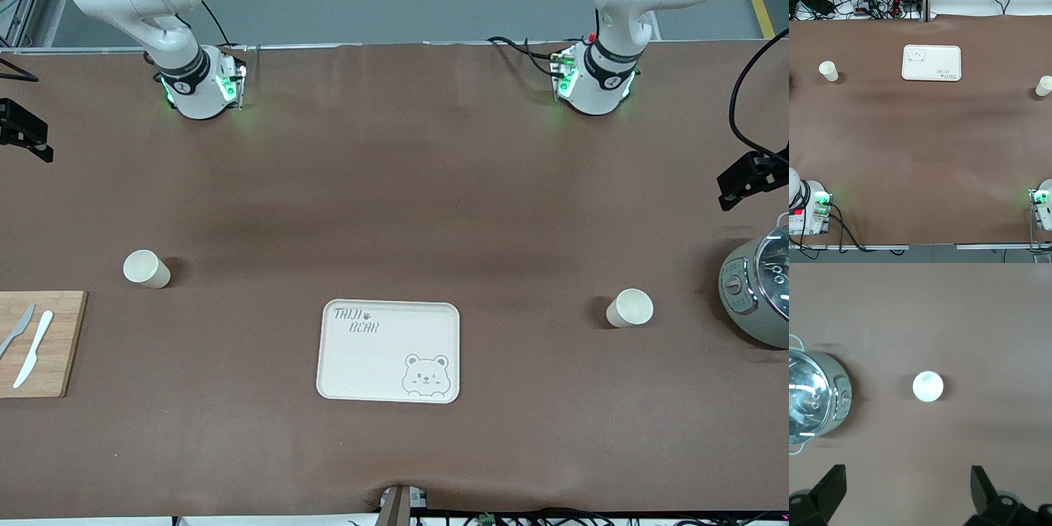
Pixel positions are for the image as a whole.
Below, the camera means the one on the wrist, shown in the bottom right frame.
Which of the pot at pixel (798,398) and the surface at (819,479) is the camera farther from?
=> the surface at (819,479)
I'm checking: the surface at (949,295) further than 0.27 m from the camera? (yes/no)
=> yes
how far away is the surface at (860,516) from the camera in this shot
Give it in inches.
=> ~27.1 in
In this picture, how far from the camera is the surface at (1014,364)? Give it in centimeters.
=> ~59.6 cm
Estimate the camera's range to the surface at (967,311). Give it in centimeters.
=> ~59.5 cm
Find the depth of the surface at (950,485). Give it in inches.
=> ~25.5 in
